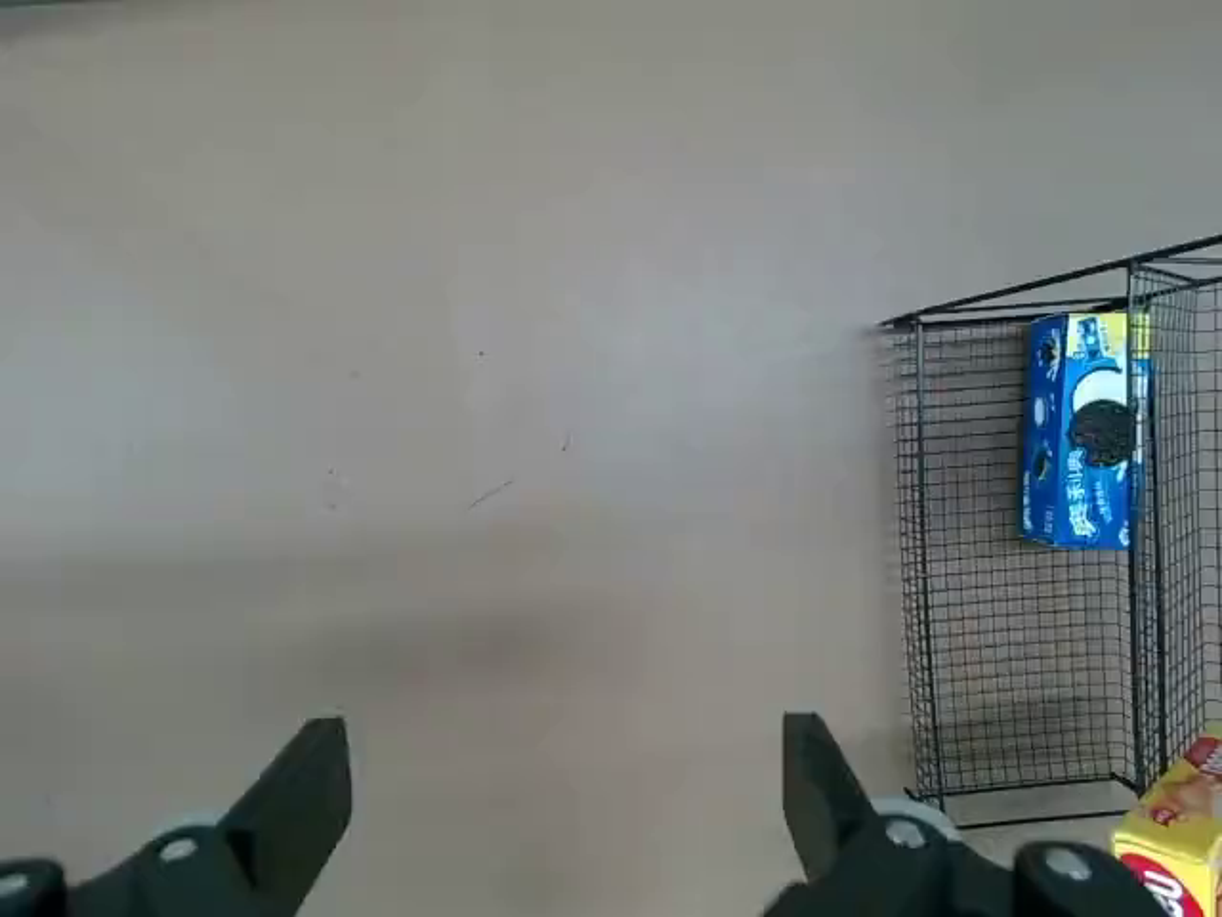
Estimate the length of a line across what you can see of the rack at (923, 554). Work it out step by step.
True size ≈ 42.2 cm
Edges: (1051, 278), (1082, 784)
Size in the image = √((1082 − 1051)² + (784 − 278)²) = 507 px
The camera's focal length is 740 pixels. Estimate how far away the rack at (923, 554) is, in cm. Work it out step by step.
Depth = focal length × true size ÷ size in the image = 740 × 42.2 ÷ 507 = 61.6 cm
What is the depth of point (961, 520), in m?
0.609
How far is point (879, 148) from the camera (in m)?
0.592
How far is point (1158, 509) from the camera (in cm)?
56.4
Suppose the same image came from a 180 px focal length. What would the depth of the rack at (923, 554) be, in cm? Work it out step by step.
Depth = focal length × true size ÷ size in the image = 180 × 42.2 ÷ 507 = 15.0 cm
